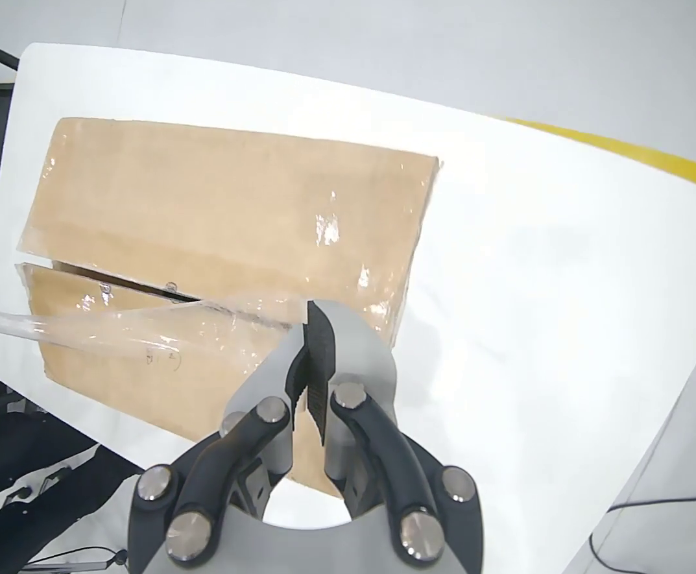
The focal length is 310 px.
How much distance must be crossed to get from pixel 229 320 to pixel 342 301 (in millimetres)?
86

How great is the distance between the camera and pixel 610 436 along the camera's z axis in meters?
0.341

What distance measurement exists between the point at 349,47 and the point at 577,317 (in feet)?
3.205

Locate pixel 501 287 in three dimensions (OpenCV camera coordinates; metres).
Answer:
(0.161, 0.005, 0.349)

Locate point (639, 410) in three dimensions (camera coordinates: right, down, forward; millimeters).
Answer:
(311, 132, 336)

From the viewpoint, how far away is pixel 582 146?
331 mm

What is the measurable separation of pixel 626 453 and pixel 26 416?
4.103 feet

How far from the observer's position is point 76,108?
43.2cm

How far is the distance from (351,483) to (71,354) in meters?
0.297

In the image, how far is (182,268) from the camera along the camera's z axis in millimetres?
223

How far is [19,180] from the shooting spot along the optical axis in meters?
0.453

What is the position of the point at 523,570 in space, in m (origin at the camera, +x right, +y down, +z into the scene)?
(0.215, 0.344, 0.360)

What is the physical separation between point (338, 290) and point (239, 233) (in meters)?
0.082

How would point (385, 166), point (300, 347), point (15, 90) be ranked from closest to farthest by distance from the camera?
point (300, 347) → point (385, 166) → point (15, 90)

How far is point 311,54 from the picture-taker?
96.0cm

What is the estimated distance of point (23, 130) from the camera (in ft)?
1.473

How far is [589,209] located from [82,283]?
1.564ft

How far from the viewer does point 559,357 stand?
1.129ft

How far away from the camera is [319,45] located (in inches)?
37.62

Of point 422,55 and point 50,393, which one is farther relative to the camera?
point 422,55

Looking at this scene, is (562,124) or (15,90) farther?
(562,124)

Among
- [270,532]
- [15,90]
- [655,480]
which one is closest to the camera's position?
[270,532]

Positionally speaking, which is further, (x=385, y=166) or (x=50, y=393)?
(x=50, y=393)
